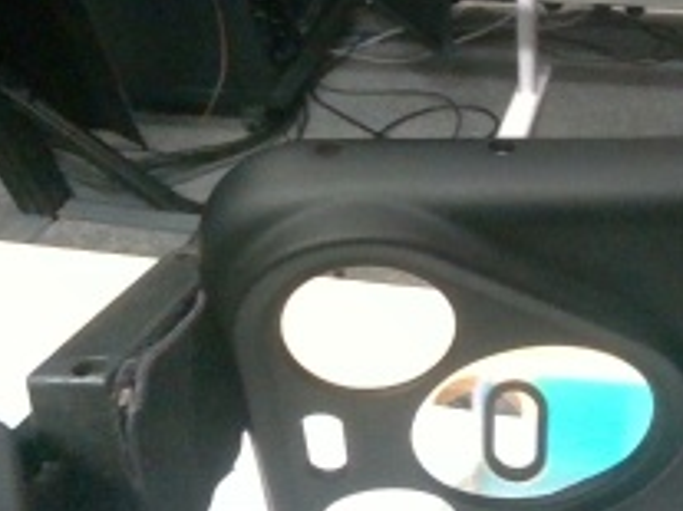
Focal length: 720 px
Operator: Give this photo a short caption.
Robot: Black panel with rounded cutouts above a cluttered floor
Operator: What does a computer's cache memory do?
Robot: Keeps frequently used data quickly accessible
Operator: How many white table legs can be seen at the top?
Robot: Just one
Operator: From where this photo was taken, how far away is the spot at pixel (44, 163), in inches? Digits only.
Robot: 63.4
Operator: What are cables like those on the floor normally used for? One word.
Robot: Connection
